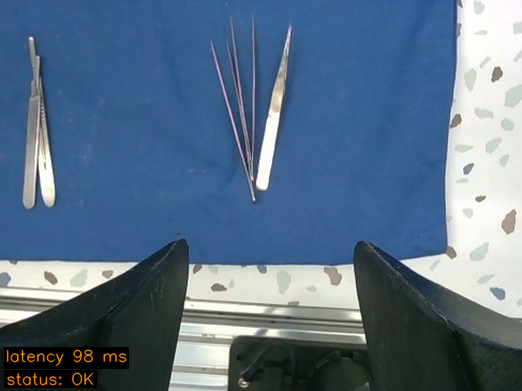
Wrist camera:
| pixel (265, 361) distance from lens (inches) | 14.4 |
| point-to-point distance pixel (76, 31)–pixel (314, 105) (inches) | 7.8 |
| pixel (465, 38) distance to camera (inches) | 13.1 |
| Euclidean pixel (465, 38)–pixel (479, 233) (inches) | 6.4 |
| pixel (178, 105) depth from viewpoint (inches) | 13.5 |
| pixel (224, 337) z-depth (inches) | 14.8 |
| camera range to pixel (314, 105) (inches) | 13.4 |
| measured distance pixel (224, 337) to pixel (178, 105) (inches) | 8.1 |
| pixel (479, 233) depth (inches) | 13.9 |
